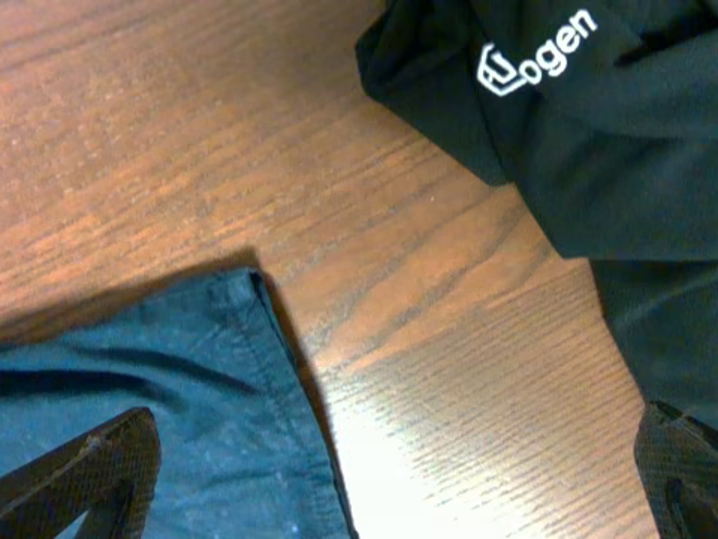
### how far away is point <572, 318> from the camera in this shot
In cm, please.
24.0 centimetres

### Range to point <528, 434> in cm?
24.3 centimetres

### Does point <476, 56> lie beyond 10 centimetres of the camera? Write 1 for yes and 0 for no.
1

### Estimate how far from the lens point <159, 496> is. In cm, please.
24.2 centimetres

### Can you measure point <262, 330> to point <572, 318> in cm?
15.4 centimetres

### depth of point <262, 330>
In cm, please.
23.6 centimetres

